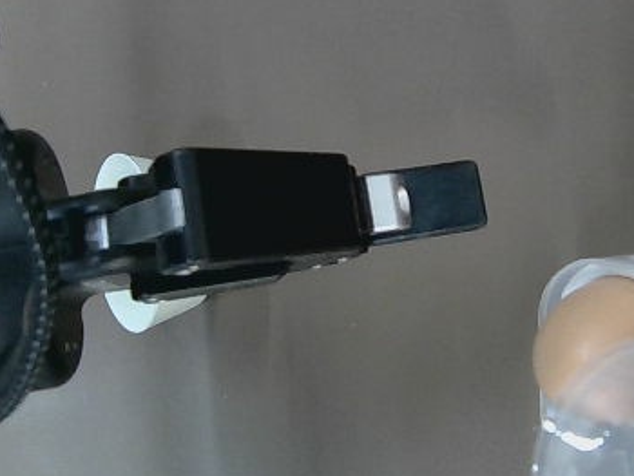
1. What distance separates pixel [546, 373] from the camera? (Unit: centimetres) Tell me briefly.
Depth: 24.5 cm.
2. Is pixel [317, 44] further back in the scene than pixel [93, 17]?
no
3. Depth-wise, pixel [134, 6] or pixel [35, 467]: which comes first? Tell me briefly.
Pixel [134, 6] is nearer.
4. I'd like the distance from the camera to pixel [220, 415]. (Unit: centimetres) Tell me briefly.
About 57.8 cm.
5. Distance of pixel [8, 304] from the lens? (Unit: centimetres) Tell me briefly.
About 21.3 cm.
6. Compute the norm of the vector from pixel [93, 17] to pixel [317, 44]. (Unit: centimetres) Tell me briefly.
Approximately 33.5 cm.
